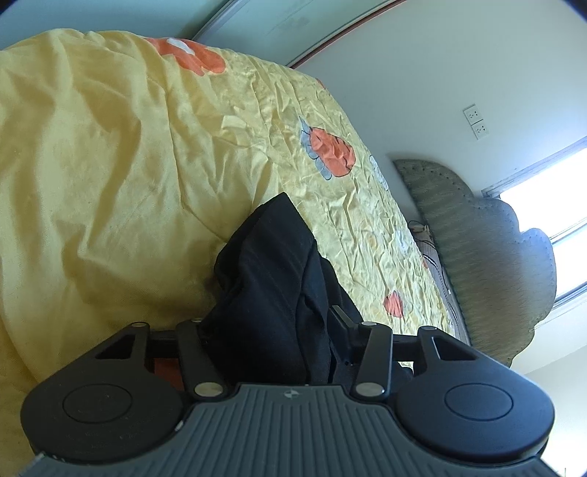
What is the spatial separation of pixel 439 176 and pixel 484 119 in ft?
1.417

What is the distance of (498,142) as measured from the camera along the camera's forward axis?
3.554ft

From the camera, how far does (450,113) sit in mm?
1130

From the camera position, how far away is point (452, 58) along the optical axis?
3.221ft

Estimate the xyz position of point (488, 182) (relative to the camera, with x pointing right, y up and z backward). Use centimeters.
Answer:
(110.2, 34.7, -119.5)

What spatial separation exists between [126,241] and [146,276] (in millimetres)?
20

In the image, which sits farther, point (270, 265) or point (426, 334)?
point (270, 265)

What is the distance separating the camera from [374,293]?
0.349m

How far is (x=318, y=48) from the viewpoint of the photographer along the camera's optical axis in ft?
3.852

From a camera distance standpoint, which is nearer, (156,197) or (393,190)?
(156,197)

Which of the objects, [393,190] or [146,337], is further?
[393,190]

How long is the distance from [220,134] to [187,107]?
36 mm

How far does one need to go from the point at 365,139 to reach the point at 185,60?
1337mm

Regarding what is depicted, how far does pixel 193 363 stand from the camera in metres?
0.071

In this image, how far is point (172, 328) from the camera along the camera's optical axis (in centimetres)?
12.3

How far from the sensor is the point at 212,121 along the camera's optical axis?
0.200 metres

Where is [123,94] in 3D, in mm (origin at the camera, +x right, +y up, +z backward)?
(-103, 93, -127)
